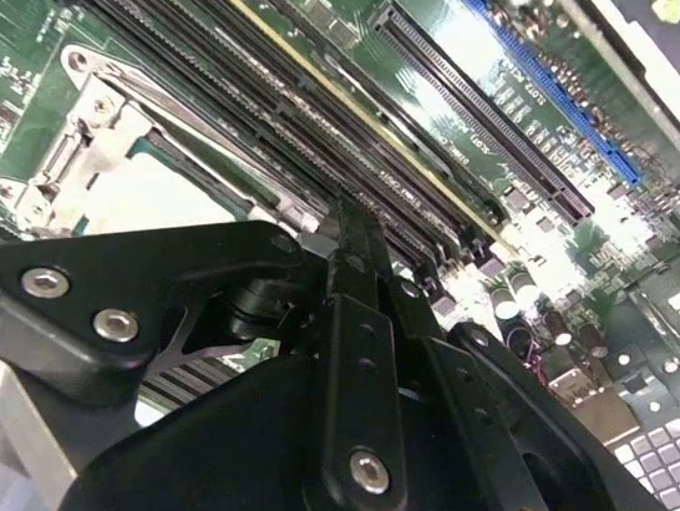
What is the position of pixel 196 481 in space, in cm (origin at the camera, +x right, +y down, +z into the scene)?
(-1.7, 2.7, 5.8)

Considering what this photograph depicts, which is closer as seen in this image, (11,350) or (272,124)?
(11,350)

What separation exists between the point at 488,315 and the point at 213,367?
115mm

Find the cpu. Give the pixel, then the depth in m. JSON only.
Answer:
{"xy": [158, 188], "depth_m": 0.156}

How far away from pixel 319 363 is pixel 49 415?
41 mm

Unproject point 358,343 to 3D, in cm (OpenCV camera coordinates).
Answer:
(0.3, 1.6, 8.7)

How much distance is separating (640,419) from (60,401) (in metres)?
0.183

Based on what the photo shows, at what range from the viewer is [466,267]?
0.164 m

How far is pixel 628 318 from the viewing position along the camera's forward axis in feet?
0.618

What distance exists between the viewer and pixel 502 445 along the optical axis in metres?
0.080

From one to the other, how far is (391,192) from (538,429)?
87 mm

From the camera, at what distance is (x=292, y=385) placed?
80 millimetres

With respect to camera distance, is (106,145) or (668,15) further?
(106,145)

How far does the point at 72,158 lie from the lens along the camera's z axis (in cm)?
15.3

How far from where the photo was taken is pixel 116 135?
148 millimetres

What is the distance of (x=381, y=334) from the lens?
9.4 cm

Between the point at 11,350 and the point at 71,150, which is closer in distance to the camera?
the point at 11,350

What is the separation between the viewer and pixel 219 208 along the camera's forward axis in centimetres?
16.0
